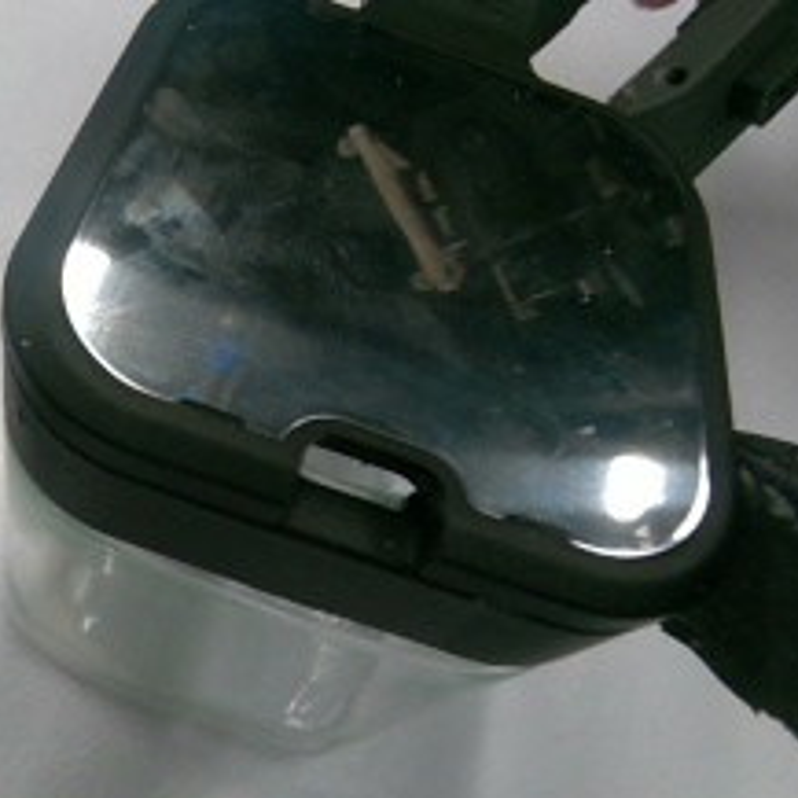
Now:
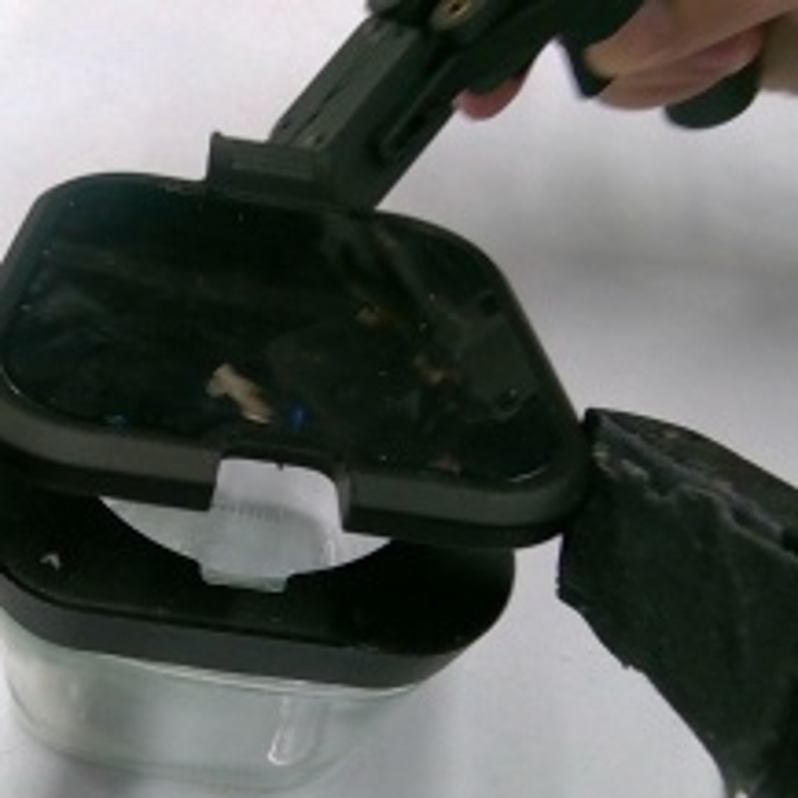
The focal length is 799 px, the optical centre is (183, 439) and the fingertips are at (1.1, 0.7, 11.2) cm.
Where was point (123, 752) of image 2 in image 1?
[118, 672]
